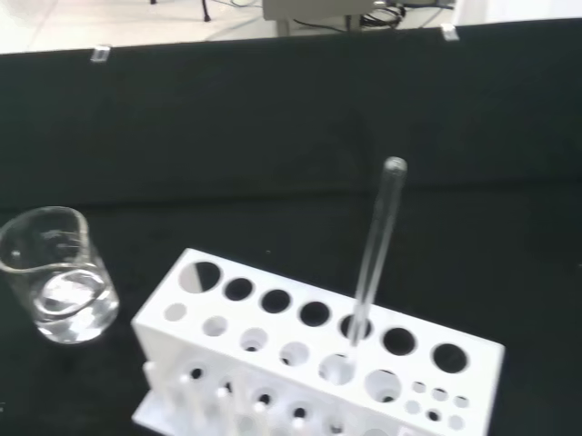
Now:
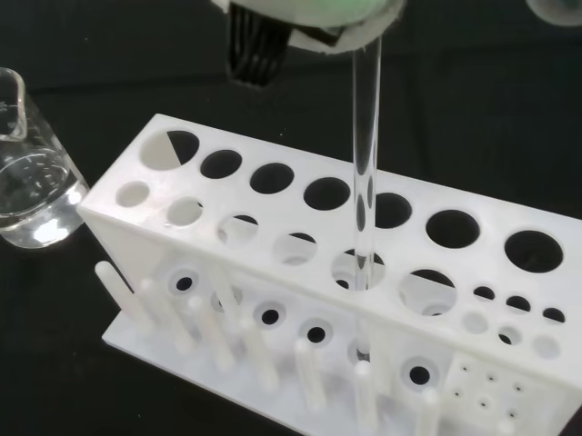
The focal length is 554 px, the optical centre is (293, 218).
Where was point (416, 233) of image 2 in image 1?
[375, 344]
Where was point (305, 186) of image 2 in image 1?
[300, 308]
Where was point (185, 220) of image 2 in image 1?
[214, 332]
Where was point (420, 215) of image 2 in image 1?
[378, 331]
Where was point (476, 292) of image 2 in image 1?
[413, 385]
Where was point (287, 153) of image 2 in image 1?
[285, 282]
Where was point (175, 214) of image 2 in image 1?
[207, 328]
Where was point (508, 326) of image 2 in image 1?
[433, 409]
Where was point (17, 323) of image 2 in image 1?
[62, 406]
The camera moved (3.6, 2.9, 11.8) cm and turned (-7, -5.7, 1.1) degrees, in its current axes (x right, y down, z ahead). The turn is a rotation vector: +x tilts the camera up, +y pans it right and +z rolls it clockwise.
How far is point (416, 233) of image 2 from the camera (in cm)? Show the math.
In image 1: (375, 344)
Lens distortion: small
Without the rotation = (375, 344) rotated by (7, 5.7, -1.1) degrees = (432, 274)
Parallax in y = 274 - 233 = 41 px
Pixels from centre = 274 - 218 = 56 px
Depth = (focal length × move down - pixels from centre × move ahead) / parallax = (554 × 2.9 - 56 × 11.8) / 41 = (1606.6 - 660.8) / 41 = 945.8 / 41 = 23.1 cm
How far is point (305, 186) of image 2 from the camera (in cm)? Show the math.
In image 1: (300, 308)
Lens distortion: small
Without the rotation = (300, 308) rotated by (7, 5.7, -1.1) degrees = (356, 239)
Parallax in y = 239 - 186 = 53 px
Pixels from centre = 239 - 218 = 21 px
Depth = (focal length × move down - pixels from centre × move ahead) / parallax = (554 × 2.9 - 21 × 11.8) / 53 = (1606.6 - 247.8) / 53 = 1358.8 / 53 = 25.6 cm
